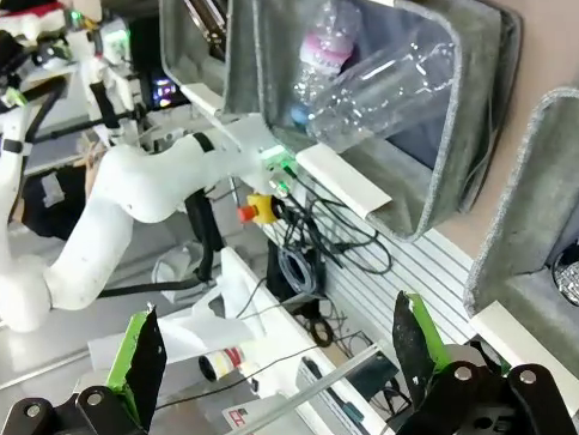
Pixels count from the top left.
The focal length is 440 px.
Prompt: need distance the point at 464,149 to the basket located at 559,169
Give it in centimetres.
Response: Just about 7.5 centimetres.

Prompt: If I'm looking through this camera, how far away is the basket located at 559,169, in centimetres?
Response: Depth: 27.5 centimetres.

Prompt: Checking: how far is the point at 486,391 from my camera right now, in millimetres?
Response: The camera is 96 millimetres from the point at 486,391.

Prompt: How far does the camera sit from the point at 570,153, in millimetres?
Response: Its depth is about 267 millimetres.

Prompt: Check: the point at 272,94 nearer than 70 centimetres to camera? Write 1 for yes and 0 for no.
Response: 1

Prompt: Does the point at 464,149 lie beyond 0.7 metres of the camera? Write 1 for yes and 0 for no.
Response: 0

